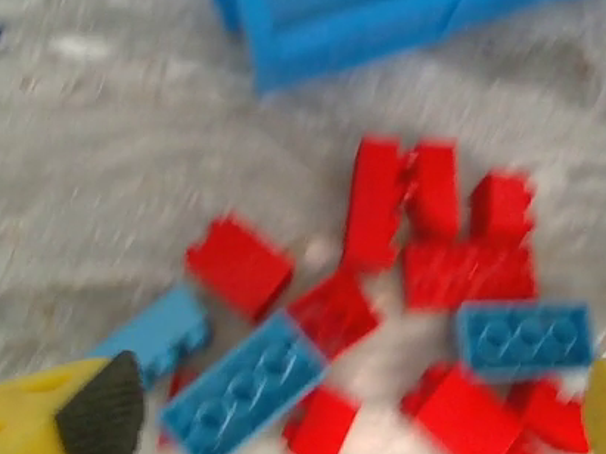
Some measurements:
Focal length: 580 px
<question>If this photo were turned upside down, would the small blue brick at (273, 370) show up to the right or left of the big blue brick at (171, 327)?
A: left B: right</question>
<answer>A</answer>
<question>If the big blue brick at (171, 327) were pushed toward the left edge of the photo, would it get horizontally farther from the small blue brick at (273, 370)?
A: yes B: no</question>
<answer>A</answer>
